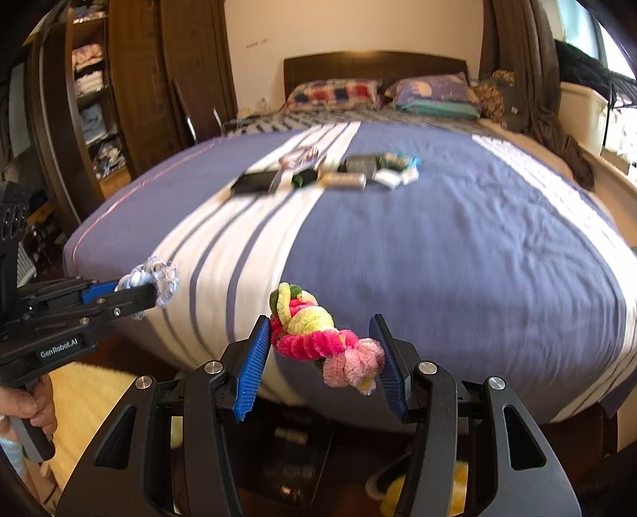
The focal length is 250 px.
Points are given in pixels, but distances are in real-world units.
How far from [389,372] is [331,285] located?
0.433 ft

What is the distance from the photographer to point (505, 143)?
69.6 centimetres

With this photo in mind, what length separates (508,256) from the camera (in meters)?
0.200

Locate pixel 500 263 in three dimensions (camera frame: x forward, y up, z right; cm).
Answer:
(19.4, -0.1, 18.1)

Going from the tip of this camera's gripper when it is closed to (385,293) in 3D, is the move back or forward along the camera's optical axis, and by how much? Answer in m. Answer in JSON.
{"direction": "forward", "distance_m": 0.067}

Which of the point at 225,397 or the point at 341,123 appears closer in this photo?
the point at 225,397

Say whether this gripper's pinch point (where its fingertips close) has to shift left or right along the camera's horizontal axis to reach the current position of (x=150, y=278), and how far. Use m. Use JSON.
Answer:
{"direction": "left", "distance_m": 0.123}

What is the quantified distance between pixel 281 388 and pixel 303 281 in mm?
146

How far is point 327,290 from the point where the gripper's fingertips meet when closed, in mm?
79

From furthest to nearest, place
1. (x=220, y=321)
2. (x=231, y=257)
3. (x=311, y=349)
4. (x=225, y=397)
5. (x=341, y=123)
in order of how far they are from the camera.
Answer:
1. (x=341, y=123)
2. (x=231, y=257)
3. (x=220, y=321)
4. (x=311, y=349)
5. (x=225, y=397)

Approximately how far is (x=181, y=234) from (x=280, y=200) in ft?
0.491

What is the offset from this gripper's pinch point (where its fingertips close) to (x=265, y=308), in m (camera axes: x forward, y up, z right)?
(0.085, -0.005, -0.048)

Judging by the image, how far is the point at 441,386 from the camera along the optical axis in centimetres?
6.0

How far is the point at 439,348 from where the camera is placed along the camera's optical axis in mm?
172

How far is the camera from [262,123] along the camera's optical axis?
1.253 metres

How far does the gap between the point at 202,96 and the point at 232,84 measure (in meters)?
0.472

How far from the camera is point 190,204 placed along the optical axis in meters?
0.392

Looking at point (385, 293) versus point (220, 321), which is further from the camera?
point (220, 321)

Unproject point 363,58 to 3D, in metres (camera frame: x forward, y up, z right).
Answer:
(1.385, 1.570, 0.351)

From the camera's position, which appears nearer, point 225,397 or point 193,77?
point 225,397

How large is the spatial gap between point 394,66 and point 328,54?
1.735ft

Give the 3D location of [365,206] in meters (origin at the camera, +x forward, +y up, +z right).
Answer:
(0.289, 0.067, 0.058)

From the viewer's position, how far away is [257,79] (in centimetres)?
171.9

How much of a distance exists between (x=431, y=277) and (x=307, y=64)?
6.871 feet

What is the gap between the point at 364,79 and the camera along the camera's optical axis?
1.363 metres

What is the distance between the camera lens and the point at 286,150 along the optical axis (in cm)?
59.9

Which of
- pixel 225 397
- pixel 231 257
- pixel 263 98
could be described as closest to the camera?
pixel 225 397
